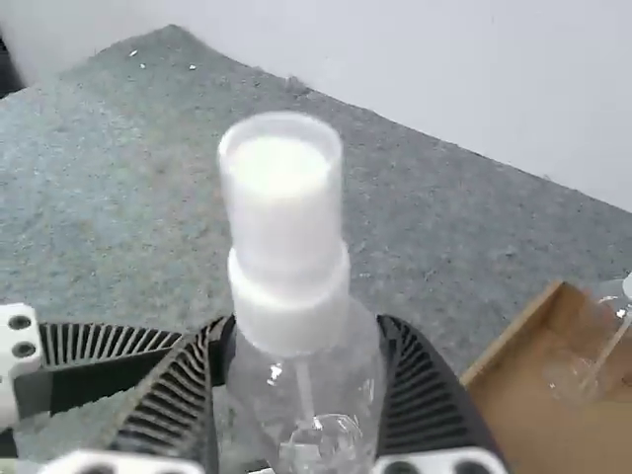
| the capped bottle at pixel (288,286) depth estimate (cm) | 9.0 |
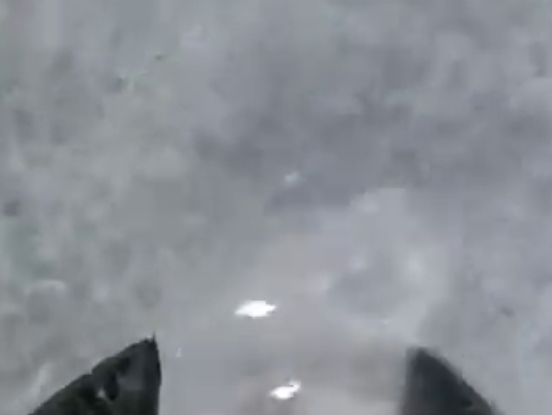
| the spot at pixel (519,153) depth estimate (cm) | 23.4 |
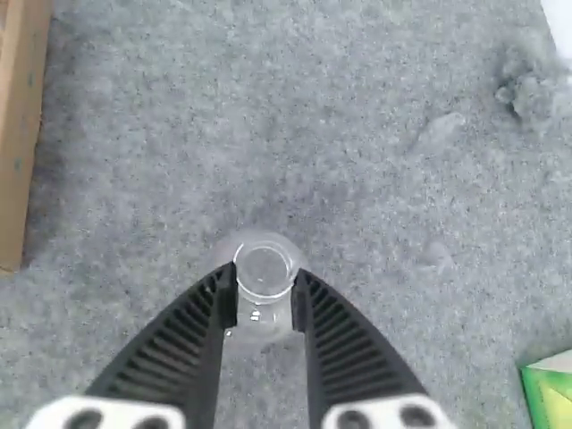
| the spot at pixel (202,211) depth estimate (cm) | 24.5 |
